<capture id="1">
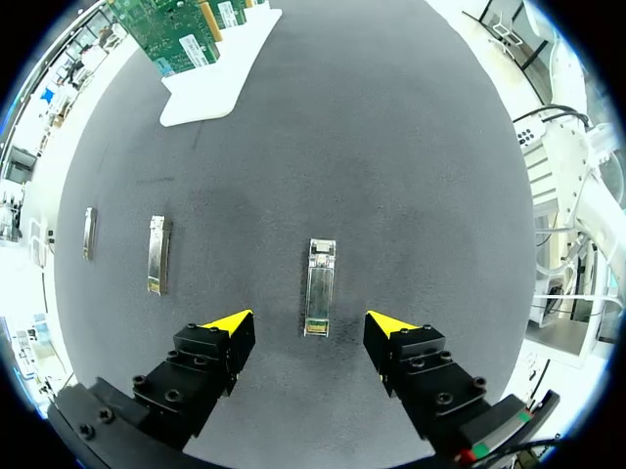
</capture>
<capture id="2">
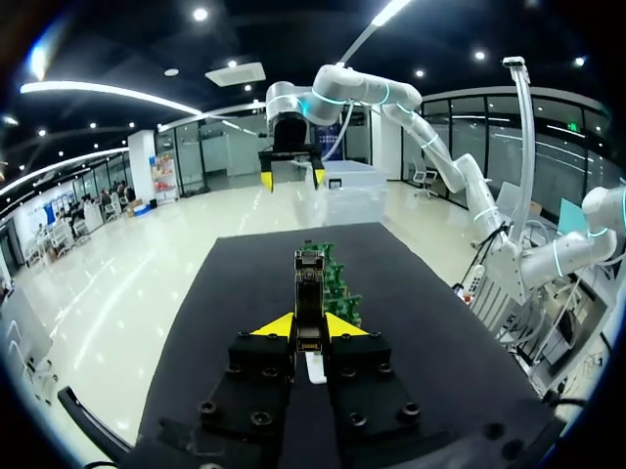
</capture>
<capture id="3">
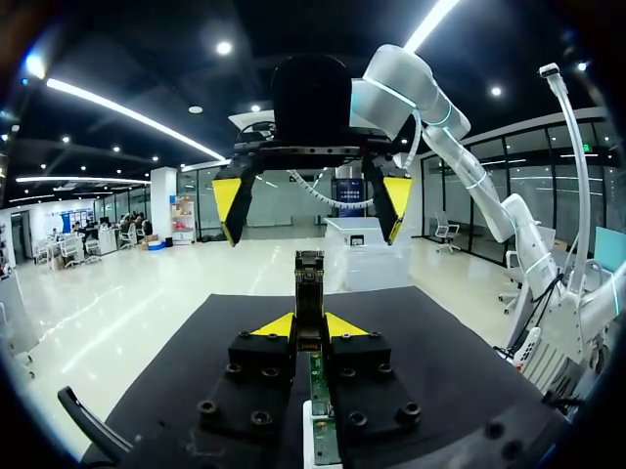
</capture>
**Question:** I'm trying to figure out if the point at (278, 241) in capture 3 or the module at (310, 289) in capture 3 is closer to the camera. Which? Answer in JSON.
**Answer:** {"answer": "module at (310, 289) in capture 3"}

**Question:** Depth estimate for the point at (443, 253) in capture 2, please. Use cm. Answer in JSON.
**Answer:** {"answer_cm": 207.7}

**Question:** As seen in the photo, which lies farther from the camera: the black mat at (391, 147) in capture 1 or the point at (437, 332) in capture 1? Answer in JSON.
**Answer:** {"answer": "black mat at (391, 147) in capture 1"}

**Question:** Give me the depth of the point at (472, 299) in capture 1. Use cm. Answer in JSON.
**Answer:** {"answer_cm": 11.6}

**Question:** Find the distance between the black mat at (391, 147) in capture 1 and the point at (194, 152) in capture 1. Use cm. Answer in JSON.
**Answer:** {"answer_cm": 14.8}

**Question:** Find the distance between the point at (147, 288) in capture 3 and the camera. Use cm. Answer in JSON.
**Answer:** {"answer_cm": 215.8}

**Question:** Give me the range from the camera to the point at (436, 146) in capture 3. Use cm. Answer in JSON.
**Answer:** {"answer_cm": 47.5}

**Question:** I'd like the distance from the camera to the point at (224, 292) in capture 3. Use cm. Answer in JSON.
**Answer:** {"answer_cm": 230.8}

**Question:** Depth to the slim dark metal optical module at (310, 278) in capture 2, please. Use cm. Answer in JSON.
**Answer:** {"answer_cm": 11.8}

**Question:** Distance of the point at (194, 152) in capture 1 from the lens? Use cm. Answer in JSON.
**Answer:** {"answer_cm": 13.0}

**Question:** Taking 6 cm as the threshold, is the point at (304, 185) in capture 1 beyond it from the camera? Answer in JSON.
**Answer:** {"answer": true}

